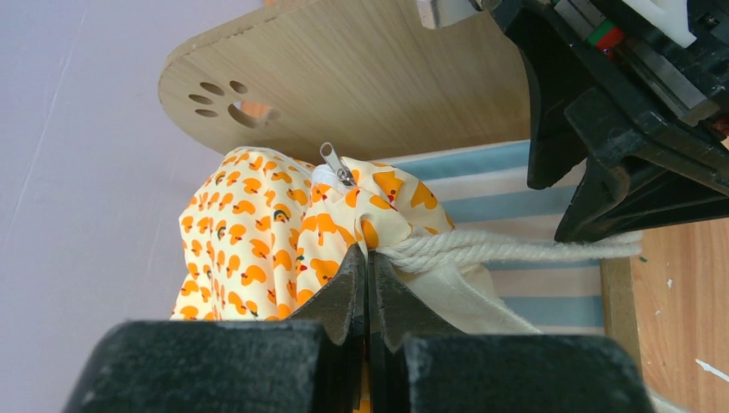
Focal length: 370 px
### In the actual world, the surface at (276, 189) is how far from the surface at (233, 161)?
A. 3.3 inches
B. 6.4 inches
A.

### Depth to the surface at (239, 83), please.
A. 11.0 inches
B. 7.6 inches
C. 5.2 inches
A.

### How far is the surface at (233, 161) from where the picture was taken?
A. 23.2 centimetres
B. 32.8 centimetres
B.

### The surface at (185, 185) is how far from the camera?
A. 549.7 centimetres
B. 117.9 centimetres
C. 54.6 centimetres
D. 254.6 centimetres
C.

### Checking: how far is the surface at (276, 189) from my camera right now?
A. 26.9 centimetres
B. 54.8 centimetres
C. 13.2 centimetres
A.

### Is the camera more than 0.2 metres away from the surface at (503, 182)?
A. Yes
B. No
A.

